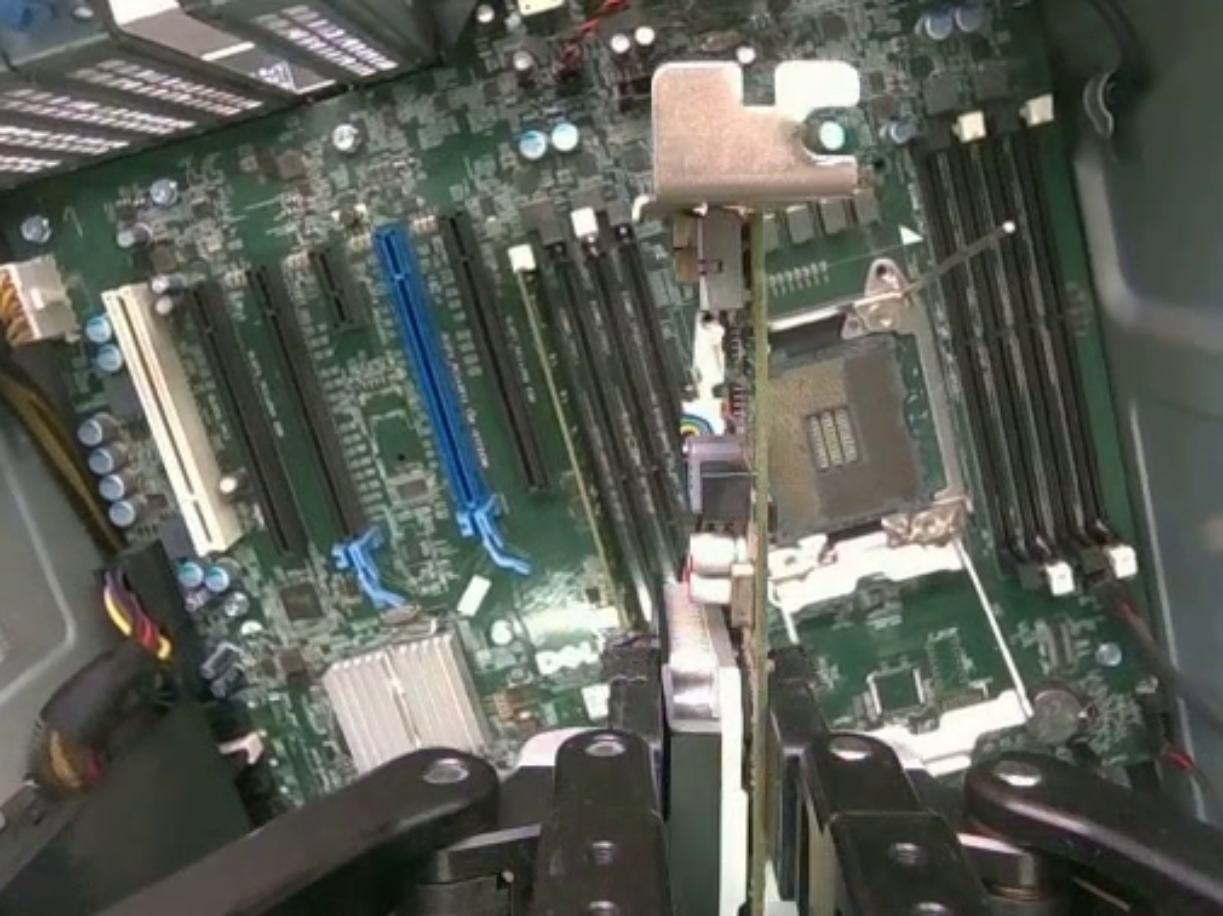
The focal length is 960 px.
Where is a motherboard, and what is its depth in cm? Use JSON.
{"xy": [434, 367], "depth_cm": 28.9}
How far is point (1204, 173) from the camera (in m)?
0.232
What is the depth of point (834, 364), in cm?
30.0
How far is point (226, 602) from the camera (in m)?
0.310
